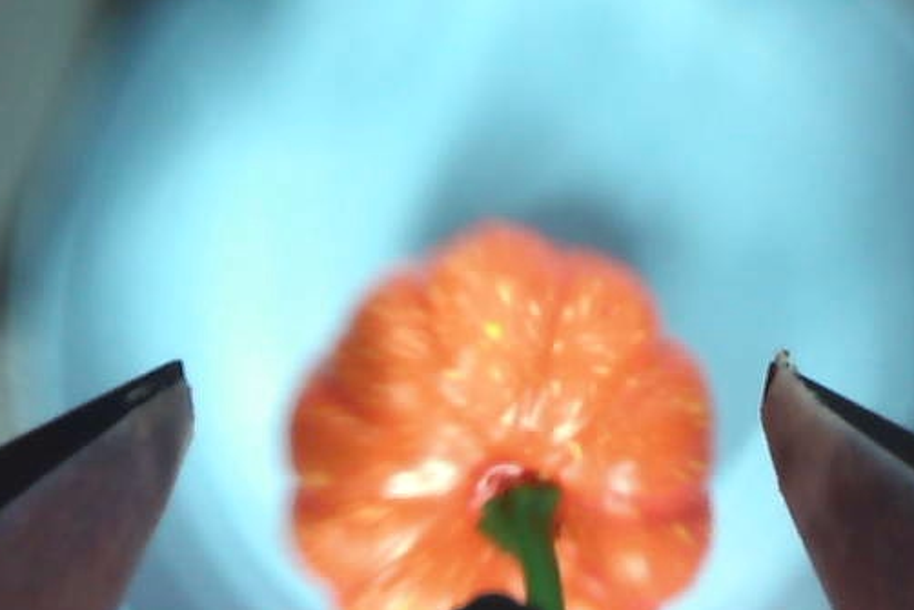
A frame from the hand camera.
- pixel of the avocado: avocado not visible
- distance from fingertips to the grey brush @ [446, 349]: not visible
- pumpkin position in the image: [501, 439]
